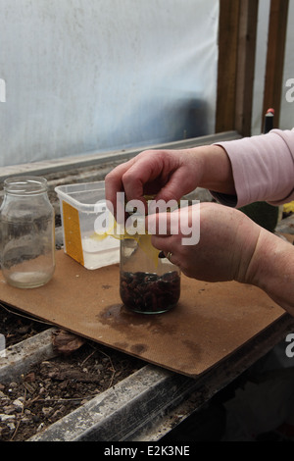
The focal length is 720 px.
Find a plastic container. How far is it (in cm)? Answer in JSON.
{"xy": [84, 225], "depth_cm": 104.7}
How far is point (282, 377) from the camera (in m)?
1.211
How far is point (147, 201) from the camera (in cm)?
88.0
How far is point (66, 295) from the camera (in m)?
0.969
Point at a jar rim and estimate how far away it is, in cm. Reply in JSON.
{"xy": [25, 185], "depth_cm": 99.0}
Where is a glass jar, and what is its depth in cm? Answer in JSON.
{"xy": [147, 277], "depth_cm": 91.8}
